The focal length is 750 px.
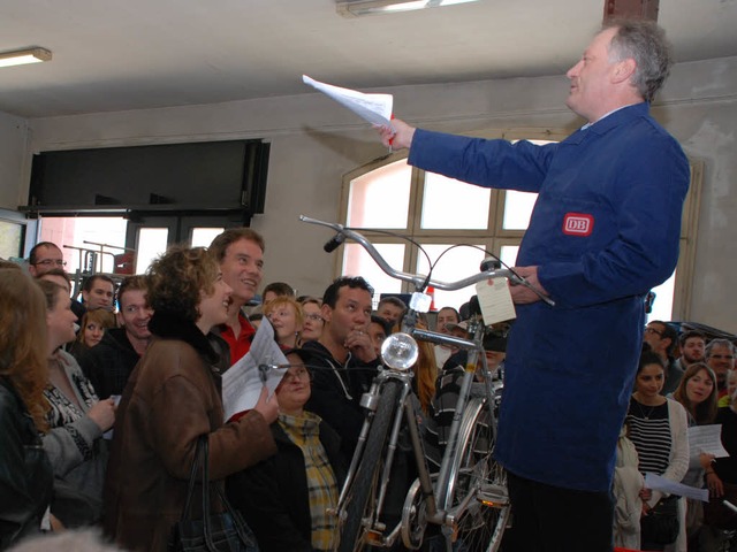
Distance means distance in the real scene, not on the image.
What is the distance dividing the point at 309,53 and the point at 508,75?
2158 mm

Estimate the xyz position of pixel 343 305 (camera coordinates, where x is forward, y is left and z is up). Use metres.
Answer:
(3.40, 0.11, -0.13)

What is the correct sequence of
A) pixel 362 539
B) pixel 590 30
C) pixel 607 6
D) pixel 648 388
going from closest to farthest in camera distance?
pixel 362 539 → pixel 607 6 → pixel 648 388 → pixel 590 30

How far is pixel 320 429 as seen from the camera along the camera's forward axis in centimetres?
285

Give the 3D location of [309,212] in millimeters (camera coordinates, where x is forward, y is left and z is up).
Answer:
(9445, 745, 803)

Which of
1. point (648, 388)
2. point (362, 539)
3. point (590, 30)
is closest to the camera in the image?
point (362, 539)

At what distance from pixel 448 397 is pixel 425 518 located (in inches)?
28.3

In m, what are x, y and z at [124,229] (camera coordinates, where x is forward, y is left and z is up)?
(11.10, 3.60, 0.69)

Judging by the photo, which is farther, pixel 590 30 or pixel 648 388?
pixel 590 30

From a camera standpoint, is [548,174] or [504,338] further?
[504,338]

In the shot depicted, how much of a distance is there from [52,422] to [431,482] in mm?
1247

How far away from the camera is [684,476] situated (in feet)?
14.6

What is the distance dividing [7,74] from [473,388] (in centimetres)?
918

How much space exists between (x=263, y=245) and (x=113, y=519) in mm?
1404

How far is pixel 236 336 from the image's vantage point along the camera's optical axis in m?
3.18

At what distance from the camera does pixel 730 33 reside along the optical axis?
6.55 meters

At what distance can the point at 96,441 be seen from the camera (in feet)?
8.36

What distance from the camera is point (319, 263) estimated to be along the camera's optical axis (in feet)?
30.3

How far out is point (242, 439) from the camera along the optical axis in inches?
86.2

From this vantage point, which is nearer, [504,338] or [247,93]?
[504,338]

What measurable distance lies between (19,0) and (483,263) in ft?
23.0

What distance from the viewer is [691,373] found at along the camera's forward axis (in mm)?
5008

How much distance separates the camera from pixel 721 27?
6430mm
